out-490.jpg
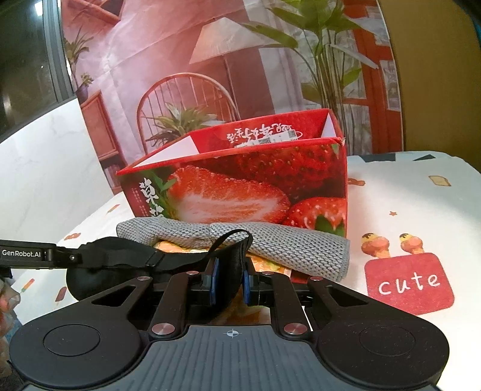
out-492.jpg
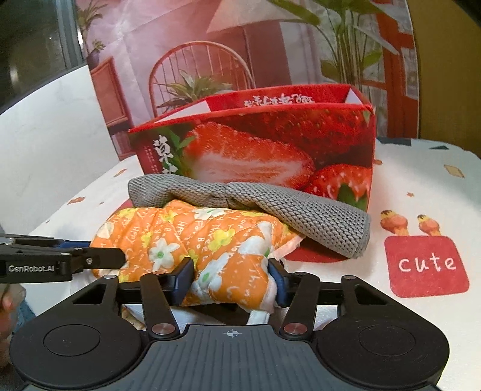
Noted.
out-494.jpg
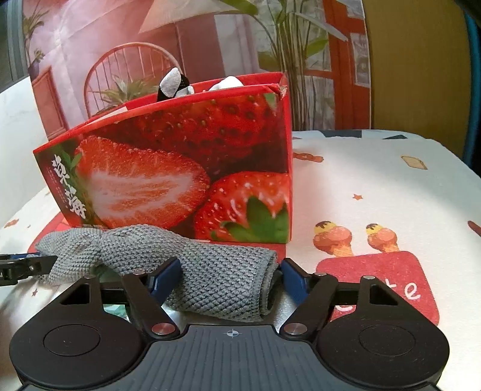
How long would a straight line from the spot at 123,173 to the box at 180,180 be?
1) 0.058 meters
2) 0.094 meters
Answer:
1)
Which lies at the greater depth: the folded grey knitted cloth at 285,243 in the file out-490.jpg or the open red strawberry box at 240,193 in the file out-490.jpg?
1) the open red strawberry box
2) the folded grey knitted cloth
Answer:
1)
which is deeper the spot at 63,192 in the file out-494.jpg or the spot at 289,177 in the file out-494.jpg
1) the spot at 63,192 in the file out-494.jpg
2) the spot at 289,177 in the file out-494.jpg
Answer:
1)
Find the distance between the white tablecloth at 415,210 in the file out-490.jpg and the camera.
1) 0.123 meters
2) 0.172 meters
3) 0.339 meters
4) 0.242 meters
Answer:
4)
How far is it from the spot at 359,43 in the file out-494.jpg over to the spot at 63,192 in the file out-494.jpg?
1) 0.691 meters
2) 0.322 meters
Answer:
1)
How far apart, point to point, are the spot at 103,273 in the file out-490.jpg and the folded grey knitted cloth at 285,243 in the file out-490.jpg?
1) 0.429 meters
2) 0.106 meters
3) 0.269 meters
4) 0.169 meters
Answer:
4)
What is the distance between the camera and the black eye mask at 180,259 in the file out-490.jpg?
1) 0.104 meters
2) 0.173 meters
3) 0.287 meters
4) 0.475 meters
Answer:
2)
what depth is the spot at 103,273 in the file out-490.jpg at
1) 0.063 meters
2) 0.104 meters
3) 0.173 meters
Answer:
3)
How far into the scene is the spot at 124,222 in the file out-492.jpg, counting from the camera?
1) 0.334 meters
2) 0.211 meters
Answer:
2)
